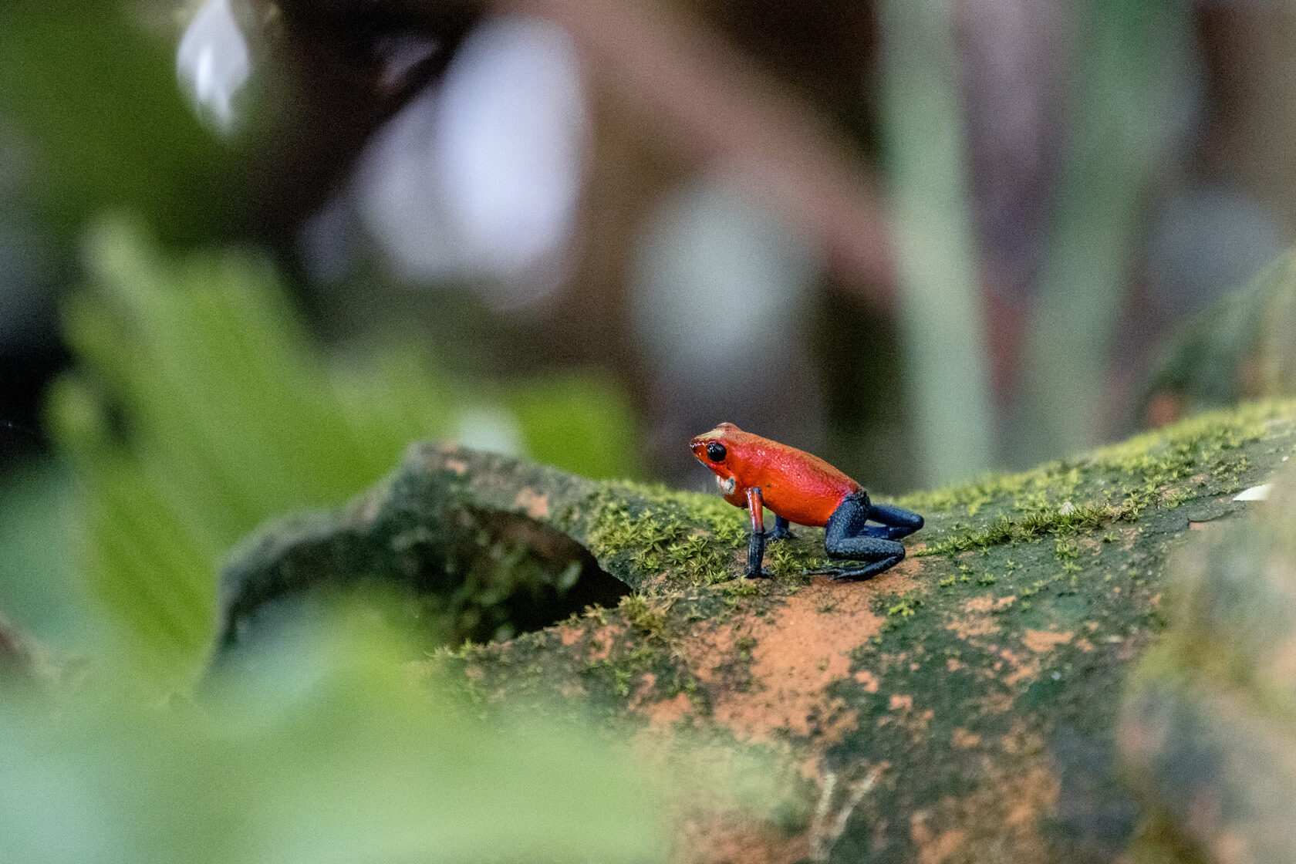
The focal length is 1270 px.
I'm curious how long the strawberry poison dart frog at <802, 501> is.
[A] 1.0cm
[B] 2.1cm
[B]

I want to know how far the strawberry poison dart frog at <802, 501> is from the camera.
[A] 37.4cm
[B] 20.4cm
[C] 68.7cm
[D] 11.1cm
[D]

